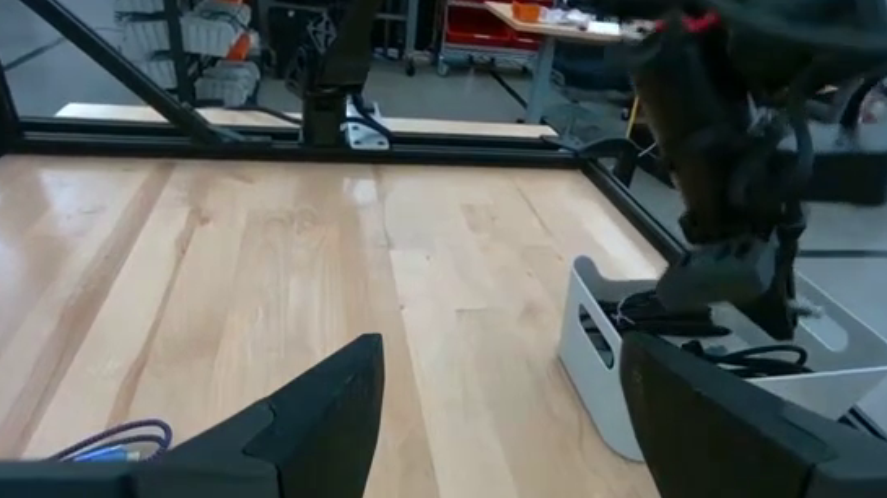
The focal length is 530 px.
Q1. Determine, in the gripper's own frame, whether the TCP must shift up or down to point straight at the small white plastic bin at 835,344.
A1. Down.

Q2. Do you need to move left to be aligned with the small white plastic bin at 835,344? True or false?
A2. False.

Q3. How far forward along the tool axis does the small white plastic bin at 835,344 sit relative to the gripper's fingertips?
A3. 9.5 in.

